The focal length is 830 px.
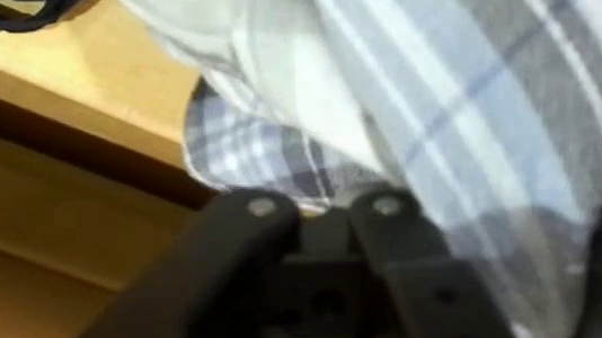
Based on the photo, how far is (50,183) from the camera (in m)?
1.03

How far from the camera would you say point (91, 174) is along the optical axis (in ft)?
3.53

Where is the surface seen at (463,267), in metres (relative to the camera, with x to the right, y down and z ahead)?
(0.021, 0.012, 0.105)

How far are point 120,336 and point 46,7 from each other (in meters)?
0.56

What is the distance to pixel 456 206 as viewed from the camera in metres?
0.13

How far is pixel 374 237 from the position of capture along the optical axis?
0.400ft

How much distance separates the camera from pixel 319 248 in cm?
12.4

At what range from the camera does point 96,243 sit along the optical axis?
38.79 inches

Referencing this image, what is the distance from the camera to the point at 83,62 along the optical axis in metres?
0.66

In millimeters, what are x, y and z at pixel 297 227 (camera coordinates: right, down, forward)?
(0, 8, 123)

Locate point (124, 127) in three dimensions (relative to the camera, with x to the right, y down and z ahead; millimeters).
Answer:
(-146, -35, 693)

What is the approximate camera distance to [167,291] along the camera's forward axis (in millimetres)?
107

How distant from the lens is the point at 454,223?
132mm
